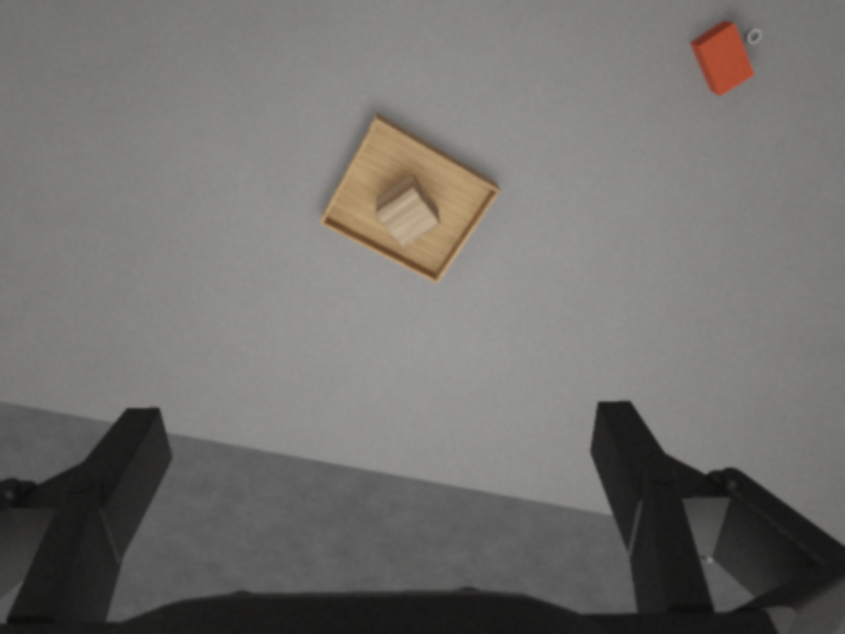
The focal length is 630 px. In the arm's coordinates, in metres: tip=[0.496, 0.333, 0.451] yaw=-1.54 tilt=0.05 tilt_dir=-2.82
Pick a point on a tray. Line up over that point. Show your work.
Tray: pixel (438, 177)
Going straight down, the gripper lands at: (395, 99)
Gap right in the image ~ 0.033 m
Gap up in the image ~ -0.061 m
Image right, in the arm's axes = (cos(yaw), sin(yaw)) = (cos(-1.54), sin(-1.54)) = (0.031, -1.000)
Image up, in the arm's axes = (-sin(yaw), cos(yaw)) = (1.000, 0.031)
Move = gap right * image right + gap up * image up = 0.033 * (0.031, -1.000) + (-0.061) * (1.000, 0.031) = (-0.060, -0.035) m
Target = tip + move = (0.496, 0.333) + (-0.060, -0.035) = (0.436, 0.298) m
Distance to move = sqrt((-0.060)**2 + (-0.035)**2) = 0.069 m
Lined up to begin with (within 0.02 m)? 0.069 >= 0.02, so no
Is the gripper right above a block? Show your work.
Block: pixel (406, 210)
Going straight down, the gripper lands at: (395, 99)
Gap right in the image ~ 0.007 m
Gap up in the image ~ -0.074 m
Image right, in the arm's axes = (cos(yaw), sin(yaw)) = (cos(-1.54), sin(-1.54)) = (0.031, -1.000)
Image up, in the arm's axes = (-sin(yaw), cos(yaw)) = (1.000, 0.031)
Move = gap right * image right + gap up * image up = 0.007 * (0.031, -1.000) + (-0.074) * (1.000, 0.031) = (-0.074, -0.009) m
Target = tip + move = (0.496, 0.333) + (-0.074, -0.009) = (0.422, 0.324) m
Distance to move = sqrt((-0.074)**2 + (-0.009)**2) = 0.075 m
Lined up (within 0.02 m)? 0.075 >= 0.02, so no
